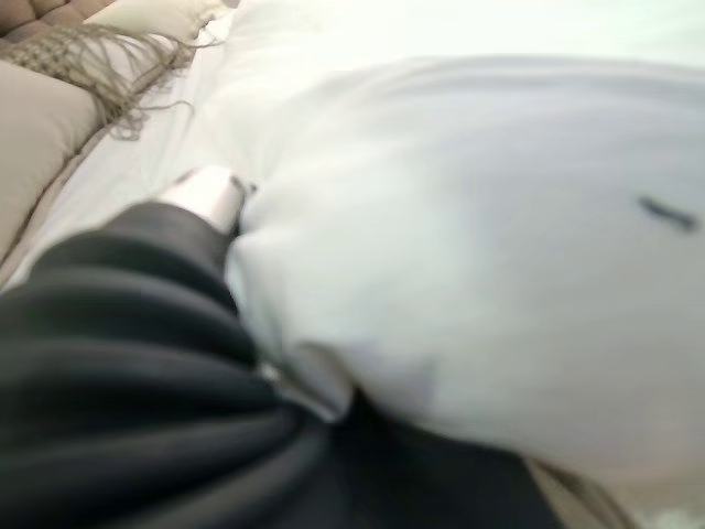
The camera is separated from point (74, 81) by 72.8cm.
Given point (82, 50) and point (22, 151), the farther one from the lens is point (82, 50).
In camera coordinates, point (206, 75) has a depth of 81.1cm.
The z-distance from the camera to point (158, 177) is 53.8cm.
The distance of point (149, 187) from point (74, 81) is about 45.1cm.
